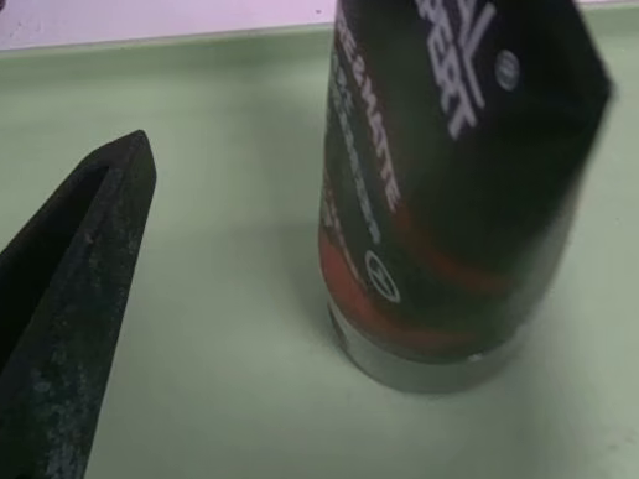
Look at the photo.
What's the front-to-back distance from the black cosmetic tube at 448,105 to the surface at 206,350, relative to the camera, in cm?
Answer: 10.1 cm
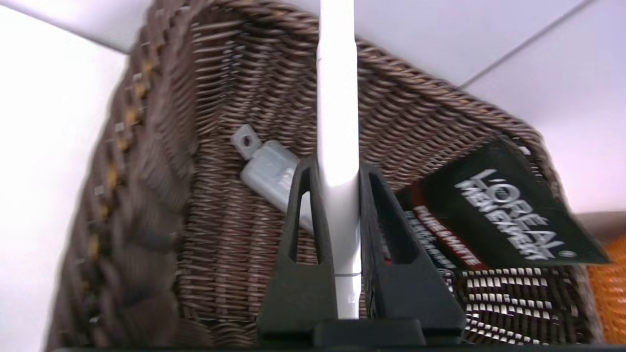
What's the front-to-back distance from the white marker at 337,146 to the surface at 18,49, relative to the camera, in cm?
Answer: 3.6 cm
